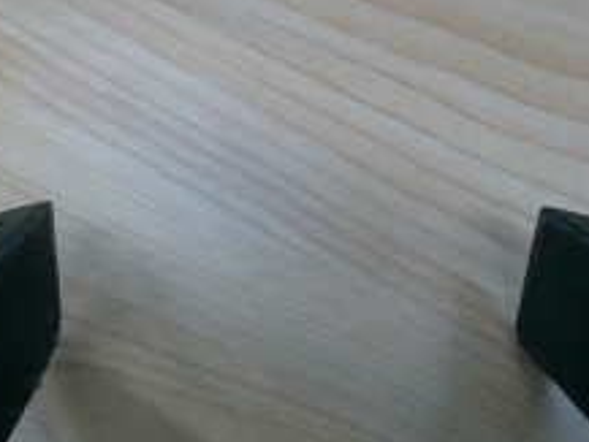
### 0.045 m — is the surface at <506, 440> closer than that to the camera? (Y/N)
N

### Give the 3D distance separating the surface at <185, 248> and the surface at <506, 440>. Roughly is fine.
~0.06 m

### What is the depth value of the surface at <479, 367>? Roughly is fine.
0.11 m.

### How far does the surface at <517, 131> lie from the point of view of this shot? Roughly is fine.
0.13 m.

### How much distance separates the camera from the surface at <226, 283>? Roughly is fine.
Its depth is about 0.11 m.

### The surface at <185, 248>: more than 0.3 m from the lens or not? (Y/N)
N

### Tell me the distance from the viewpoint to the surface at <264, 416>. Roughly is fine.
About 0.10 m from the camera.

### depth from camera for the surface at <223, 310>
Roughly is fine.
I'd estimate 0.11 m.

